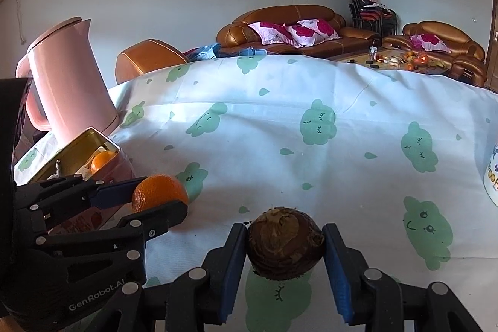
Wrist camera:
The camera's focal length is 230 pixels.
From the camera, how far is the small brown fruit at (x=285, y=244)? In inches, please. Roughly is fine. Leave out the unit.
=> 4
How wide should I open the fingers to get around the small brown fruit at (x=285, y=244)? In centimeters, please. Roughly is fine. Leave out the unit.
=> 4
